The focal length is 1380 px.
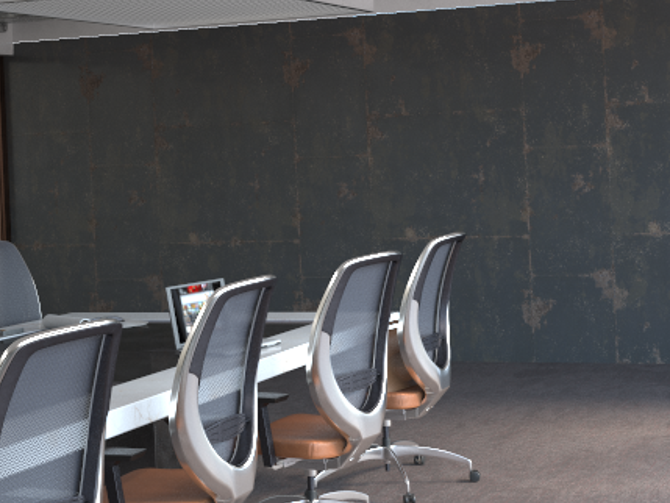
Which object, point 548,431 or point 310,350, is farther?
point 548,431

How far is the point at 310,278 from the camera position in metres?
10.5

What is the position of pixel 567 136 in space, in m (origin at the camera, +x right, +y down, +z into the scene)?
(1.62, -0.80, 9.53)

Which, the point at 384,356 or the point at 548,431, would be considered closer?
the point at 384,356

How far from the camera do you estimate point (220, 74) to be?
10.6 m

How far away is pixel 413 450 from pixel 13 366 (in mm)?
3346

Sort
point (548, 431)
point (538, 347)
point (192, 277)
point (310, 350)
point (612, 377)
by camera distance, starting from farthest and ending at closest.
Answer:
point (192, 277)
point (538, 347)
point (612, 377)
point (548, 431)
point (310, 350)

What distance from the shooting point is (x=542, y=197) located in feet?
31.7

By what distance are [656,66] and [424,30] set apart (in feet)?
5.67

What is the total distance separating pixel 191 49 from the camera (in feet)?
35.2

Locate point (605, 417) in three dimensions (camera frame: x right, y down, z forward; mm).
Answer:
(1510, 930, 7729)

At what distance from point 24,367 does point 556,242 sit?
653 centimetres

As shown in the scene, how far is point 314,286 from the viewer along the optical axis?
1046 cm

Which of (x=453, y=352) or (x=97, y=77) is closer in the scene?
(x=453, y=352)

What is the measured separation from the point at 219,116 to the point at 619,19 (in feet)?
10.5

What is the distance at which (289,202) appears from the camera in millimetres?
10488

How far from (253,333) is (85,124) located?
672cm

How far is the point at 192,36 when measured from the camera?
1071 cm

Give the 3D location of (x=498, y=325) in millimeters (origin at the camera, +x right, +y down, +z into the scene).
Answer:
(1169, 528, 9870)

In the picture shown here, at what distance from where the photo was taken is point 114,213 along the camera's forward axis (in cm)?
1114

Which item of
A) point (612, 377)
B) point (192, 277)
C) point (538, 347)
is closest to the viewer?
point (612, 377)

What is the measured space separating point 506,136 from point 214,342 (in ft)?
17.9

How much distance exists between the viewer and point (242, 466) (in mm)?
4669
